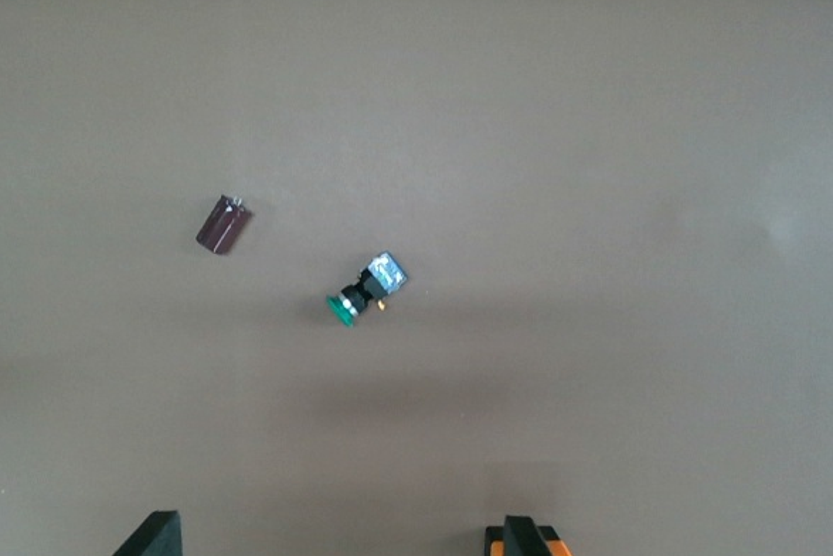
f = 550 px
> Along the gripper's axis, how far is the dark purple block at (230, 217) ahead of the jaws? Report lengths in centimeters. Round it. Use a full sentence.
Projected onto the approach axis, the distance from the fingertips to the dark purple block at (230, 217) comes to 37 centimeters.
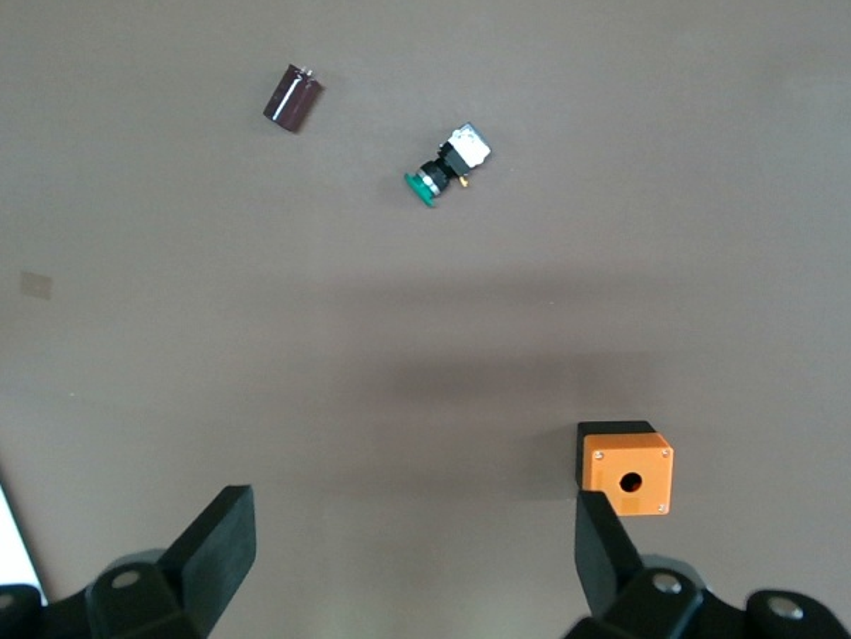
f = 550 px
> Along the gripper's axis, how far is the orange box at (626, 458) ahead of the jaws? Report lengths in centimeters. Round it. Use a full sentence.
Projected onto the approach axis, the distance from the fingertips to the orange box at (626, 458) comes to 34 centimeters.
